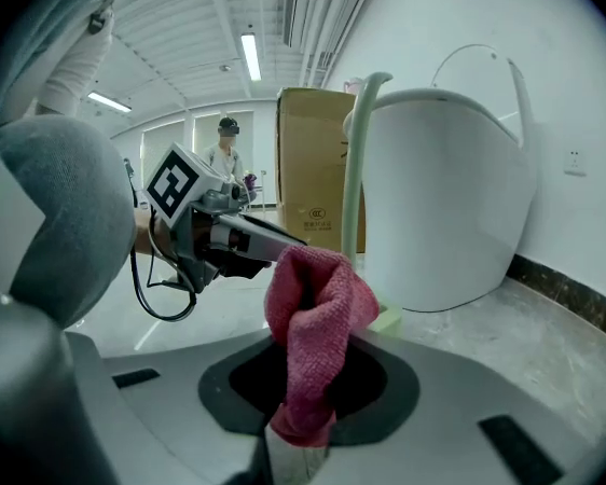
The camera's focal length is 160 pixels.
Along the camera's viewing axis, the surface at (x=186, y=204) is 13.4 cm out.
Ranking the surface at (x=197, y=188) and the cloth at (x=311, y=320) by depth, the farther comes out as the surface at (x=197, y=188).
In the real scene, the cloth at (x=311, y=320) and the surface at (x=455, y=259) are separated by 35.1 cm, point to point.
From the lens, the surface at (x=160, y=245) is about 16.4 cm away.
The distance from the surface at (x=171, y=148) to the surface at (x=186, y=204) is 6.6 cm.
